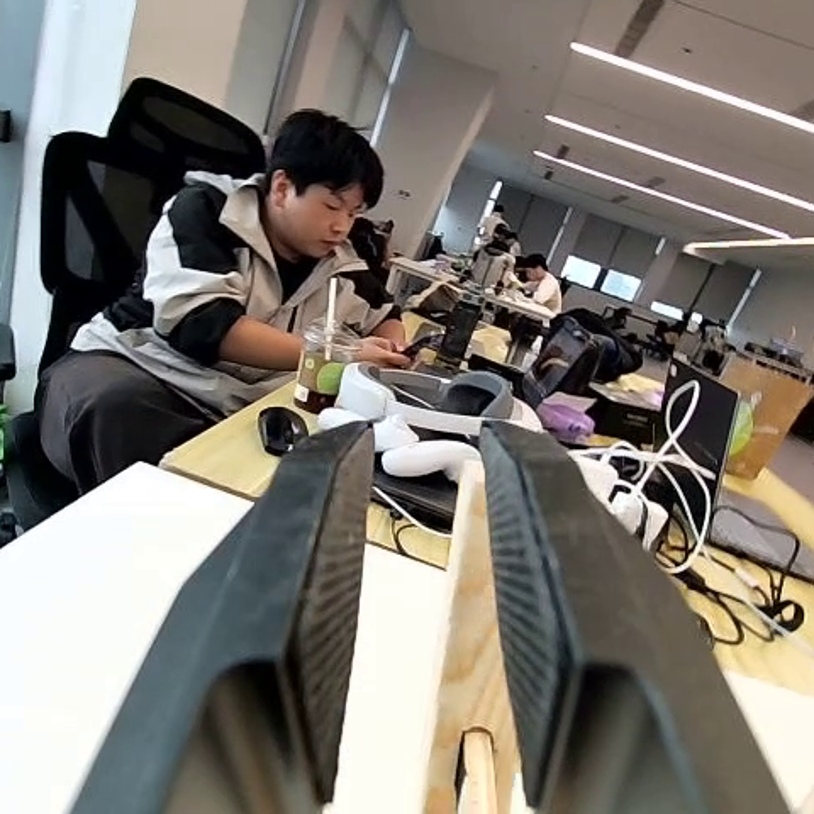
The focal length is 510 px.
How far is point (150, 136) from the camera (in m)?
1.07
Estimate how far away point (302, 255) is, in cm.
105.6
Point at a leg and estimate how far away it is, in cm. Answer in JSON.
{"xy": [109, 416], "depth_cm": 76.8}
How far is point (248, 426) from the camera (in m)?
0.72
